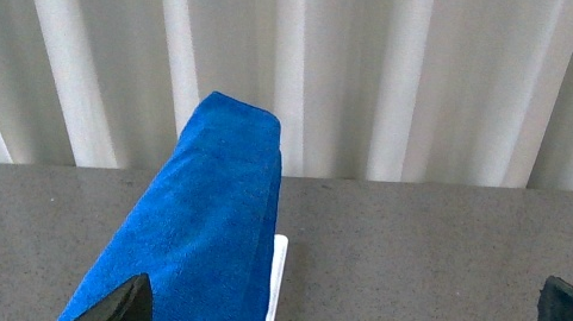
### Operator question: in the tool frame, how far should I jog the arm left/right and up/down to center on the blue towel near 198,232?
left 3.1 in, then down 4.8 in

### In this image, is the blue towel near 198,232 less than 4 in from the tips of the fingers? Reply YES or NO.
NO

